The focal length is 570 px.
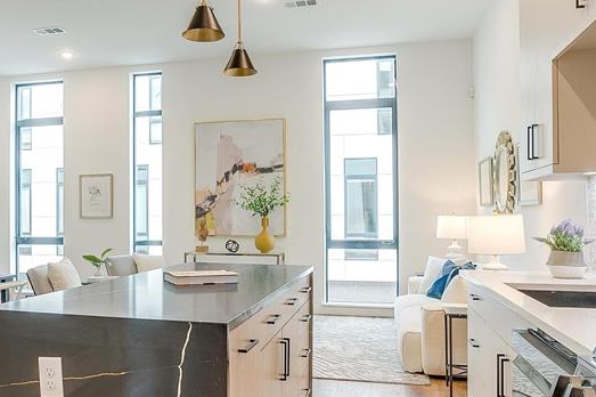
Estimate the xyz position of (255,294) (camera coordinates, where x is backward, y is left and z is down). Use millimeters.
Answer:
(-2069, 160, 352)

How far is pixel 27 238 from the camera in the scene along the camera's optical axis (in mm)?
7785

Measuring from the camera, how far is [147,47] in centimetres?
680

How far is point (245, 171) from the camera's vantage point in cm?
728

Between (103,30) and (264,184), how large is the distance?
103 inches

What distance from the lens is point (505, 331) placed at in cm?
223

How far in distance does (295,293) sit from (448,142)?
4747 millimetres

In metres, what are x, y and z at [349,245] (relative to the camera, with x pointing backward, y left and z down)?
(-7.26, -0.59, 0.60)

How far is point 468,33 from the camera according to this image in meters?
6.92

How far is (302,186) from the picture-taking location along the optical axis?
23.7ft

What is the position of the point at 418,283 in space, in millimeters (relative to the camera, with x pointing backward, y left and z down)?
(-6390, -1252, 925)

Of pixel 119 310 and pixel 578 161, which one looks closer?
pixel 119 310

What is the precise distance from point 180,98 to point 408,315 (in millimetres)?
4188

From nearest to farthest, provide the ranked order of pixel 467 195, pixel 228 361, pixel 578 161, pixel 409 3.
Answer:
pixel 228 361, pixel 578 161, pixel 409 3, pixel 467 195

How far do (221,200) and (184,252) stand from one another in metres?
0.87

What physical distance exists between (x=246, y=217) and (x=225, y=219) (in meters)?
0.29

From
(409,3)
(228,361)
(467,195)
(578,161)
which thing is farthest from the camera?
(467,195)

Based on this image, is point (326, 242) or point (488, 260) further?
point (326, 242)

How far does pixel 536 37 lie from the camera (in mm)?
2903

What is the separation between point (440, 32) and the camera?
6.82 m

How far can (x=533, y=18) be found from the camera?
9.65ft

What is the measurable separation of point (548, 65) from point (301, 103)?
4.74 m
